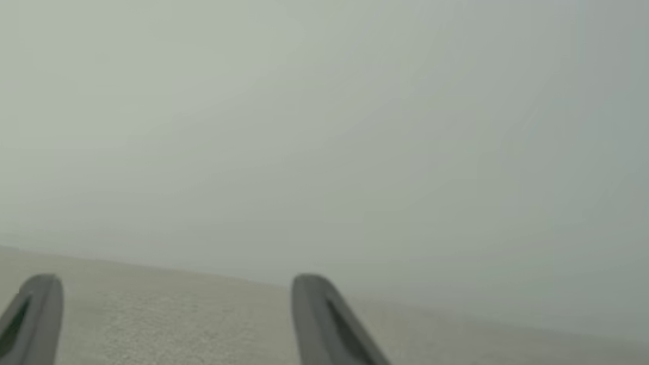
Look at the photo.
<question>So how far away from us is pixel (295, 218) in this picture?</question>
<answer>Its depth is about 65.3 centimetres.</answer>
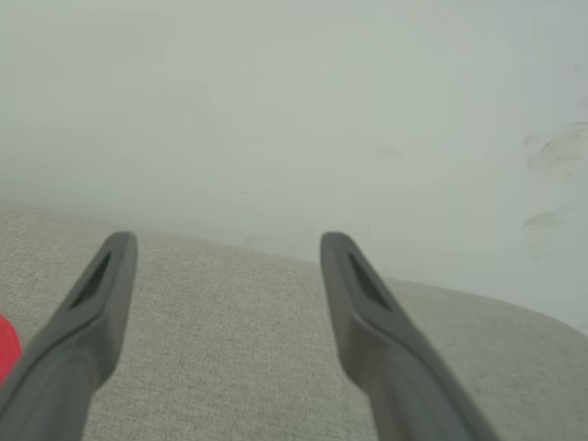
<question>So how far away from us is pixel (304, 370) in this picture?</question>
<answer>Its depth is about 30.6 centimetres.</answer>
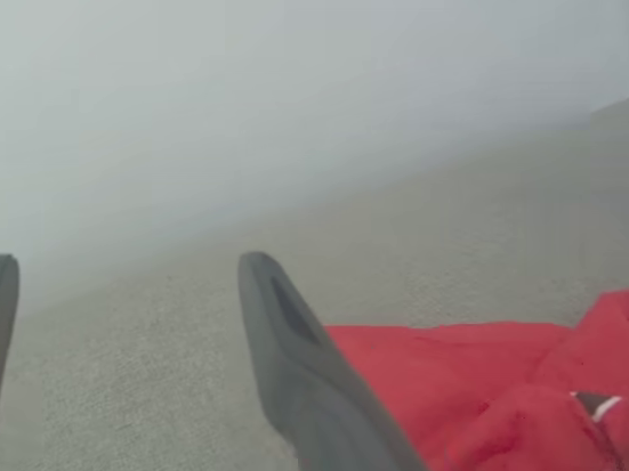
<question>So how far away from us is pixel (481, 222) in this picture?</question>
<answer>Its depth is about 43.8 centimetres.</answer>
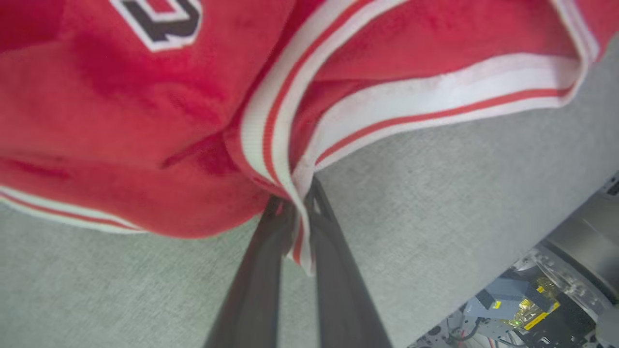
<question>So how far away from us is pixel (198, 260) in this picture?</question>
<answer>Its depth is about 11.1 centimetres.</answer>
